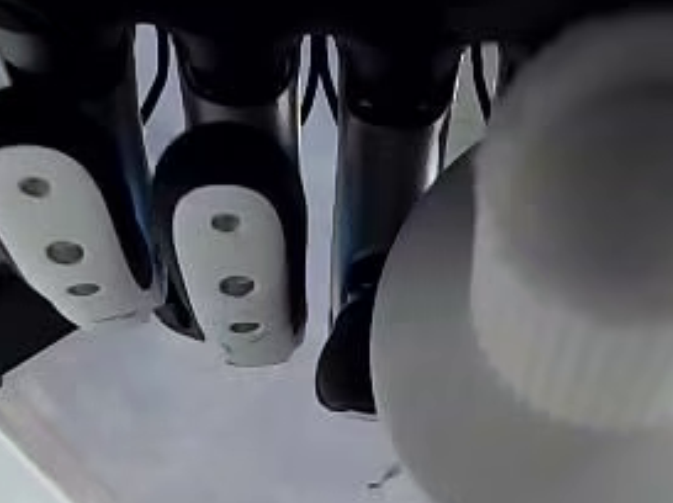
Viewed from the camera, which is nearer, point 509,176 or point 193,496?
point 509,176

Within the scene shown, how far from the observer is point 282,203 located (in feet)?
0.338

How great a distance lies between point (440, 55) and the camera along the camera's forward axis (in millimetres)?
99

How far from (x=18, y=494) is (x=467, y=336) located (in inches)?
12.20

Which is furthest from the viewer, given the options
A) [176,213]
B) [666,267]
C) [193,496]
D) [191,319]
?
[193,496]

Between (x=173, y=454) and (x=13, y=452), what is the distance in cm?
16.5

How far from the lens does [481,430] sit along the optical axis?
70 mm

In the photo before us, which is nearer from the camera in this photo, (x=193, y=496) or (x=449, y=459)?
(x=449, y=459)

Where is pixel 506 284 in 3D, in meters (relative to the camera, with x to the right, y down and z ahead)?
(0.013, 0.002, 0.056)

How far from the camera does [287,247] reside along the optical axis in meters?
0.110

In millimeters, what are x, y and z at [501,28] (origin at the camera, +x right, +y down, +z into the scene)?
(13, -17, 62)

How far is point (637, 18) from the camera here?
0.167 feet

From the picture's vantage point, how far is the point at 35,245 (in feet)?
0.357

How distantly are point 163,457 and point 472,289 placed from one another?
17.60 inches

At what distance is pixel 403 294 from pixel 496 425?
0.061ft

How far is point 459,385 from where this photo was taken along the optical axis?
0.072 meters

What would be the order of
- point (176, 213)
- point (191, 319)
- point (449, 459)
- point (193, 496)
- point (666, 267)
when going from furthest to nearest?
point (193, 496), point (191, 319), point (176, 213), point (449, 459), point (666, 267)

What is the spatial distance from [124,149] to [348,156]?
0.121ft

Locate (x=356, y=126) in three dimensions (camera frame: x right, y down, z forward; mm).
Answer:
(3, -19, 120)

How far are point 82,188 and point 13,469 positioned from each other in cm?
26.8

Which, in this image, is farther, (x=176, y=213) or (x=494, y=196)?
(x=176, y=213)

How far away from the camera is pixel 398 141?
117 mm

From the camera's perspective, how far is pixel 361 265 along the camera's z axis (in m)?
0.129
